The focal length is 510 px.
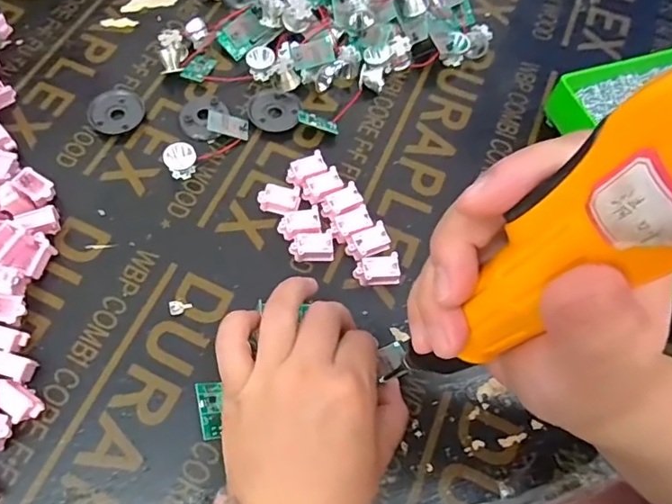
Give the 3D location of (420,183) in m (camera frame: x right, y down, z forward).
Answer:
(0.062, -0.052, 0.396)

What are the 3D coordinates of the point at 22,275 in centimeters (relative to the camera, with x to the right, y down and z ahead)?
(-20.2, 1.5, 30.6)

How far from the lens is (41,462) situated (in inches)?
10.94

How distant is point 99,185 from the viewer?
0.361 m

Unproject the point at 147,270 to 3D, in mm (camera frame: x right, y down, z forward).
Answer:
(-130, 13, 337)

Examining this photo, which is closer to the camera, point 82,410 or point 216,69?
point 82,410

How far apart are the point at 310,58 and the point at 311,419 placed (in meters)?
0.290

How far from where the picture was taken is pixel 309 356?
10.18 inches

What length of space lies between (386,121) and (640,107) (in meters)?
0.292

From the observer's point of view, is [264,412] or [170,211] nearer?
[264,412]

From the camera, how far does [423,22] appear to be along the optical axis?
43.7 centimetres

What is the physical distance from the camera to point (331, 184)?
1.222ft

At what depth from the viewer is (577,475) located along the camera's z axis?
1.038ft

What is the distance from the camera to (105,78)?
405mm

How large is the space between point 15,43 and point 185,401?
0.344 meters

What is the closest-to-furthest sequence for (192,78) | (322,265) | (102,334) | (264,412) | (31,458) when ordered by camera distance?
(264,412)
(31,458)
(102,334)
(322,265)
(192,78)

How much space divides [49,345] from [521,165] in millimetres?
291

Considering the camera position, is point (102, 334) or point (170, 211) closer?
point (102, 334)

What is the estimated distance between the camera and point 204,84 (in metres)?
0.411

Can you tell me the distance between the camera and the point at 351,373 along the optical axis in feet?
0.835

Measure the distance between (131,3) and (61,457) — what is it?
38.6 cm

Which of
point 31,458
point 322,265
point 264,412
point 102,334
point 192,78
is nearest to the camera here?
point 264,412
